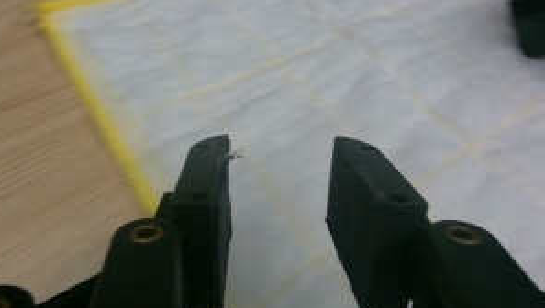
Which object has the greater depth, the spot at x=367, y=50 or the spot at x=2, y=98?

The spot at x=367, y=50.

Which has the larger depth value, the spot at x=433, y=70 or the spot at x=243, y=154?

The spot at x=433, y=70.

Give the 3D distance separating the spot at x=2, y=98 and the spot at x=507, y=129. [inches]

9.5 inches.

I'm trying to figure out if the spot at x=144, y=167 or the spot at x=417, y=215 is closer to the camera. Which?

The spot at x=417, y=215.

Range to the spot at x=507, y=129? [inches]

7.9 inches.

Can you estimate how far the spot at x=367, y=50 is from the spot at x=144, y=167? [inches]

5.3 inches.

